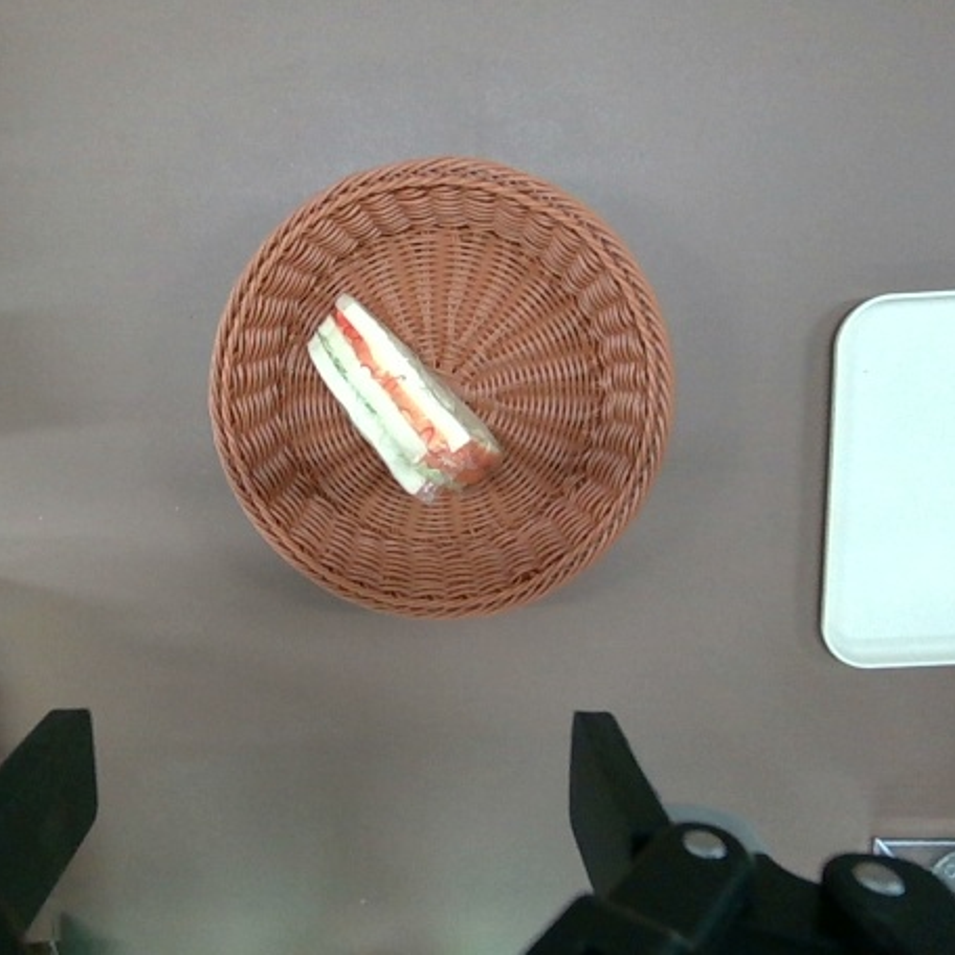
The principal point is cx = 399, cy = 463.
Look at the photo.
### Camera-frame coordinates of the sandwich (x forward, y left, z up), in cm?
(47.4, 0.0, 4.0)

